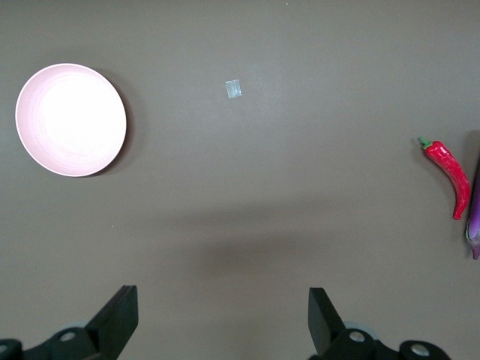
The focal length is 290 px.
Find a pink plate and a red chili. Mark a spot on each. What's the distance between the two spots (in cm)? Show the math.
Pink plate: at (70, 118), depth ≈ 53.2 cm
Red chili: at (436, 151), depth ≈ 51.5 cm
Gap in the image plane ≈ 66.6 cm
Depth gap = 53.2 − 51.5 = 1.7 cm
Straight-line distance = √(gap in the image plane² + depth gap²) = √(66.6² + 1.7²) = 66.6 cm
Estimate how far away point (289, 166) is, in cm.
54.3
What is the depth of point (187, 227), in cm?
56.2
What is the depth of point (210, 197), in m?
0.554
